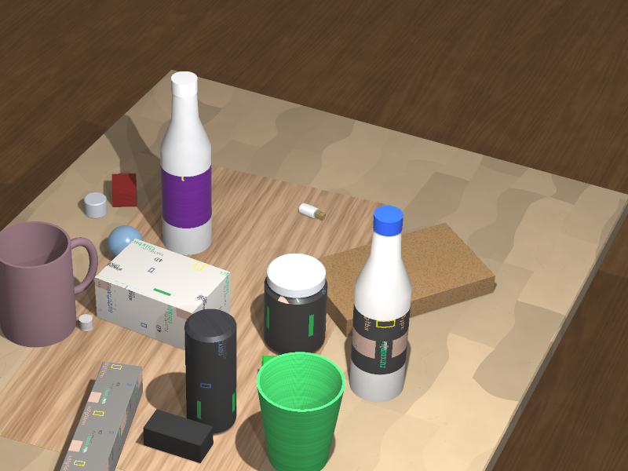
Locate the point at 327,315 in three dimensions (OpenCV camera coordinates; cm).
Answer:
(1.6, 9.3, 187.5)

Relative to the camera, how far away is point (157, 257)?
1.86 m

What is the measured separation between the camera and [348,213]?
2.04 meters

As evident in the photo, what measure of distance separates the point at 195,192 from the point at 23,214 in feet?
0.81

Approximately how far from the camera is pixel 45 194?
6.730ft

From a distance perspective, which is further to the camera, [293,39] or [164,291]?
[293,39]

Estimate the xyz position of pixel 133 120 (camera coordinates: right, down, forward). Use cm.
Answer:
(-24.4, -15.6, 219.5)

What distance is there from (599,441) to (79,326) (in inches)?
45.84

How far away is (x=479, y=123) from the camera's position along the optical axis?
11.415 ft

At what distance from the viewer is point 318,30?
12.407 feet

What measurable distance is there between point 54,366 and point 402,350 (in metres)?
0.39

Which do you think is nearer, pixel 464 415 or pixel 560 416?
pixel 464 415

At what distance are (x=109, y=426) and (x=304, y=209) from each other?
472mm

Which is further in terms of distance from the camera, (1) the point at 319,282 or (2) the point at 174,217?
(2) the point at 174,217

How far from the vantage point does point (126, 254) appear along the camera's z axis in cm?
185.9

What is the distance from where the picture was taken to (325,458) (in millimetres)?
1667

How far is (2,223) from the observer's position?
123.65 inches
